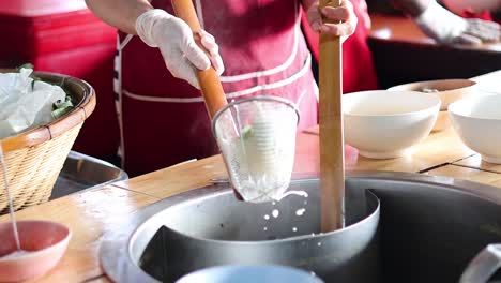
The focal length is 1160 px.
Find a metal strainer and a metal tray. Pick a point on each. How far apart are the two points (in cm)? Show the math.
Metal strainer: pixel (258, 145), depth: about 168.5 cm
Metal tray: pixel (85, 175), depth: about 217.0 cm
Gap in the image plane: about 32.6 cm
Depth gap = 217.0 - 168.5 = 48.5 cm
Distance = sqrt(gap in the image plane^2 + depth gap^2) = sqrt(32.6^2 + 48.5^2) = 58.4 cm
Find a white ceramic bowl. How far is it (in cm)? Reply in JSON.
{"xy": [388, 120], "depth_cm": 195.4}
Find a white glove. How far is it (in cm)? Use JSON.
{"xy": [178, 44], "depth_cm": 198.1}
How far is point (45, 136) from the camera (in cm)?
190.6
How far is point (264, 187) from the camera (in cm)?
170.2
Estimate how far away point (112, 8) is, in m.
2.319
